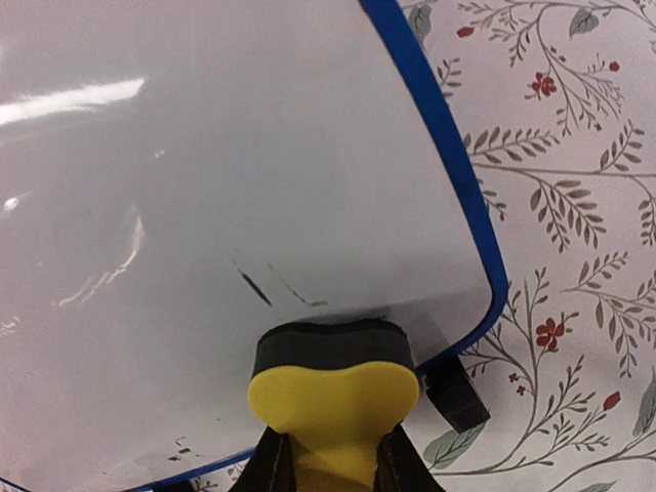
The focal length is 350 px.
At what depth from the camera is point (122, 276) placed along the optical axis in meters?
0.07

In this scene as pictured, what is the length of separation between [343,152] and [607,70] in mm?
170

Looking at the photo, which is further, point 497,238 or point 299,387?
point 497,238

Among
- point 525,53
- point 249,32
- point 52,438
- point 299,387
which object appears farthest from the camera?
point 525,53

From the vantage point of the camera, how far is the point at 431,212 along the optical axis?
72 mm

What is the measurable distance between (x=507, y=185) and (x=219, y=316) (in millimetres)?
121

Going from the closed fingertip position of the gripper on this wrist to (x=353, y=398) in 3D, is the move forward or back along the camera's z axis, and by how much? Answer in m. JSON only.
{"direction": "back", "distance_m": 0.022}

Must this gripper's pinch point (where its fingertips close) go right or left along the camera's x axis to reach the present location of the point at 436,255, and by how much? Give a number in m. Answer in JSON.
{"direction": "right", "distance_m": 0.023}

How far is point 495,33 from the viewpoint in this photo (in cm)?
14.1

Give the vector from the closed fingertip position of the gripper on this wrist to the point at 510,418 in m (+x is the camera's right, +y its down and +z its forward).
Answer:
(0.072, 0.019, 0.024)

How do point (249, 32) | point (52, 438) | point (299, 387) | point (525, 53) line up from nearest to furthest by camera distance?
point (249, 32)
point (299, 387)
point (52, 438)
point (525, 53)

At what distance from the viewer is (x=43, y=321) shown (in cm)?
6.8

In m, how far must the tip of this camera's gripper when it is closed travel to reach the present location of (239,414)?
0.03

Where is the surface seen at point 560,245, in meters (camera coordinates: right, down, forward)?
(0.095, 0.000, 0.123)

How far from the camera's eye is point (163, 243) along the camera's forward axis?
64 millimetres

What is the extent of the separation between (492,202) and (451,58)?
7.3 cm

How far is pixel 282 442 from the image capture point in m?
0.08

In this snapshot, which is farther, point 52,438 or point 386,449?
point 52,438

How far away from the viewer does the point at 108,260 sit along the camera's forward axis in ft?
0.21

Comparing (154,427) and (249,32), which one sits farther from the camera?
(154,427)

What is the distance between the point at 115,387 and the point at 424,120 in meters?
0.11

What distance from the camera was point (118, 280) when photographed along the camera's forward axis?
66 millimetres

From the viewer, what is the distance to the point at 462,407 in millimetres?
94

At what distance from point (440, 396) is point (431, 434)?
0.125 ft

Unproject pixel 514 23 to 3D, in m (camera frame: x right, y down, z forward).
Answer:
(0.096, -0.115, 0.139)

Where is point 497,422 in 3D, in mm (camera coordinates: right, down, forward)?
(68, 73, 118)

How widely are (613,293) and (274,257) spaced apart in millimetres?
139
